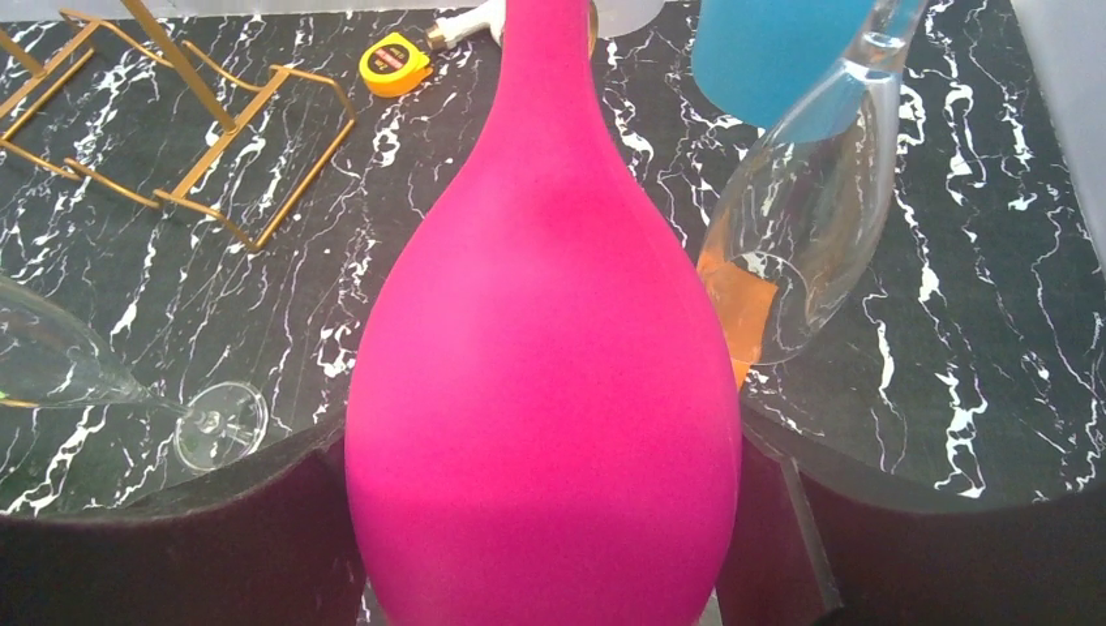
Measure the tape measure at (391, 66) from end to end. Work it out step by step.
Physical size ≈ 6.0 cm
Endpoints: (368, 87), (417, 46)
Size in the image = √((417 − 368)² + (87 − 46)²) = 64 px
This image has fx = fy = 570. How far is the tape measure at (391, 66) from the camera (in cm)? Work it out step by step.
Distance from the camera = focal length × physical size / size in the image = 570 × 6.0 / 64 = 53.4 cm
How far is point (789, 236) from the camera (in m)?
0.17
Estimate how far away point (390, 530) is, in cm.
7.9
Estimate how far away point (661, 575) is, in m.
0.08
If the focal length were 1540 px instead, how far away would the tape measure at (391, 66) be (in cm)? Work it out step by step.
Distance from the camera = focal length × physical size / size in the image = 1540 × 6.0 / 64 = 144.4 cm
